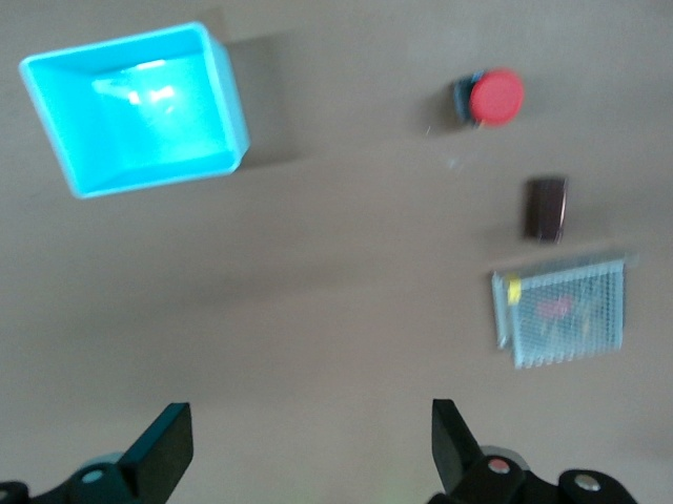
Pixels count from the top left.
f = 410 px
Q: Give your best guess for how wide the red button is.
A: 3.9 cm
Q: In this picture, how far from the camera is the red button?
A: 30.1 cm
